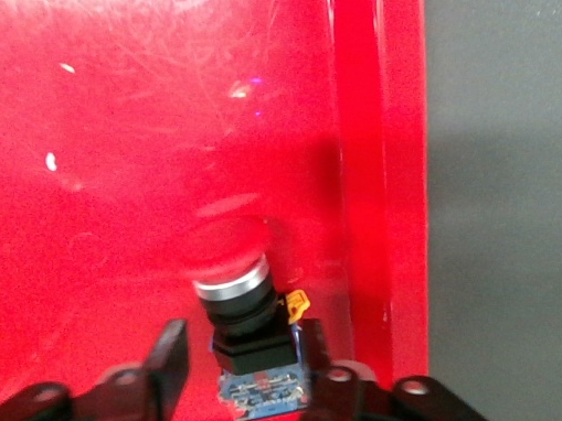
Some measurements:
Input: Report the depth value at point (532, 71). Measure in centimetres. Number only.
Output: 15.9
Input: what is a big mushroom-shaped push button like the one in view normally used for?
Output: stopping a machine in an emergency
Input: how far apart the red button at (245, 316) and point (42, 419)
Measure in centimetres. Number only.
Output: 7.1
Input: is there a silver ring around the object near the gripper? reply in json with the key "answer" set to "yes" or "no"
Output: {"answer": "yes"}
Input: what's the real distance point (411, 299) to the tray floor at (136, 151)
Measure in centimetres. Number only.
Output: 11.6
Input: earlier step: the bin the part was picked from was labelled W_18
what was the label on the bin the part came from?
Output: W_18
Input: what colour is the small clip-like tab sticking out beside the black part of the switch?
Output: yellow-orange
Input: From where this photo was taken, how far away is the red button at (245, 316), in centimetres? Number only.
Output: 15.5
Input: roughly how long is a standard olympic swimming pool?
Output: 50 metres
